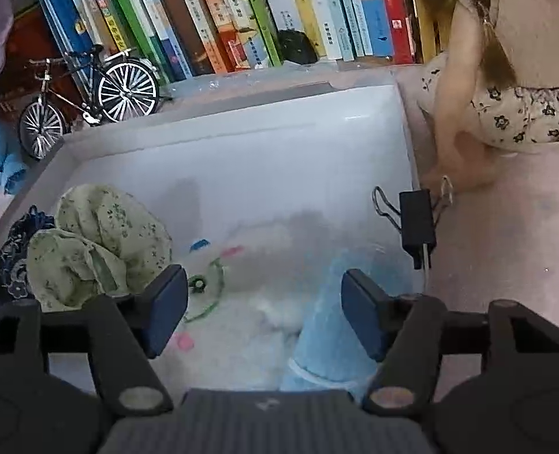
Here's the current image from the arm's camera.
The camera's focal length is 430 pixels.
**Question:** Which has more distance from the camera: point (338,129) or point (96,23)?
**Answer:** Point (96,23).

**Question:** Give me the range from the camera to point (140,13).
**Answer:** 370 millimeters.

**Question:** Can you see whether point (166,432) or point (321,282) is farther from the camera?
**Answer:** Point (321,282).

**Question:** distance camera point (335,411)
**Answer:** 57 millimeters.

